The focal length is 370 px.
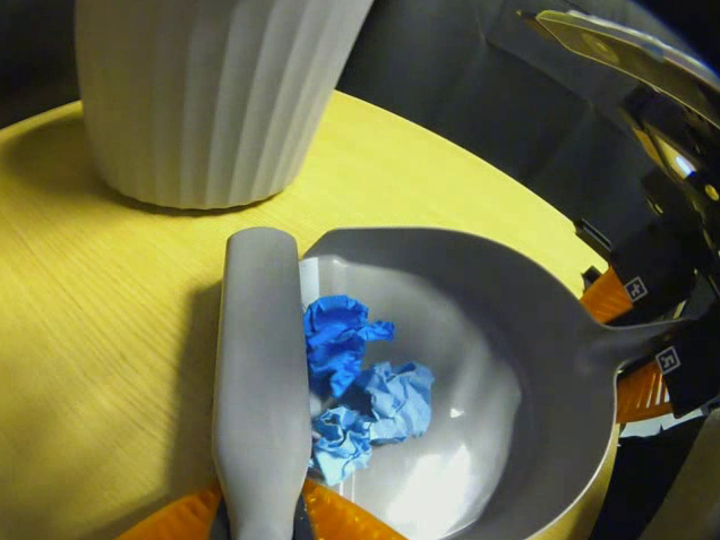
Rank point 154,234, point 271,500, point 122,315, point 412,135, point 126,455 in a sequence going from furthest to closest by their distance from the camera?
point 412,135 → point 154,234 → point 122,315 → point 126,455 → point 271,500

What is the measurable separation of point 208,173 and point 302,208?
92 mm

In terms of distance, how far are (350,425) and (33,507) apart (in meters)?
0.166

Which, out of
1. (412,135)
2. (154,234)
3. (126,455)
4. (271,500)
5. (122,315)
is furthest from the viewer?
(412,135)

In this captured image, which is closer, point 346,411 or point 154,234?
point 346,411

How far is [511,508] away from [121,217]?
328mm

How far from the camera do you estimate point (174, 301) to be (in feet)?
0.630

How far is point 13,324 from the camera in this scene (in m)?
0.133

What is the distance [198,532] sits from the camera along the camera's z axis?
0.074 meters

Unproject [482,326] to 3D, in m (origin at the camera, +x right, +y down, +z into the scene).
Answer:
(0.080, 0.038, 0.222)

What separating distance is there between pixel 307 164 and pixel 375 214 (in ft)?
0.302

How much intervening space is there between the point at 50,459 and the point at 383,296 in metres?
0.211

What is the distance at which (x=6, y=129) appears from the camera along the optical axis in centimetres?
23.2

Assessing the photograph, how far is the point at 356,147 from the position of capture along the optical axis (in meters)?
0.423

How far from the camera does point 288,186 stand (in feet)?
1.029

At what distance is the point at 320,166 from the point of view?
357 millimetres

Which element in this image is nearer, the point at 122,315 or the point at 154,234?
the point at 122,315

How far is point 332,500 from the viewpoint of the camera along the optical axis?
0.107 meters

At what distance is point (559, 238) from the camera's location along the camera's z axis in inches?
19.49

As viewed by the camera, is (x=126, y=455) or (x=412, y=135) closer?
(x=126, y=455)

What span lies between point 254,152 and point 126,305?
14.0 cm

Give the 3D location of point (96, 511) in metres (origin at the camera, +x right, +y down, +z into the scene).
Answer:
(-0.113, 0.124, 0.096)

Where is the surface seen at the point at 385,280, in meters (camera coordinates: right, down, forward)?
(0.016, 0.007, 0.223)
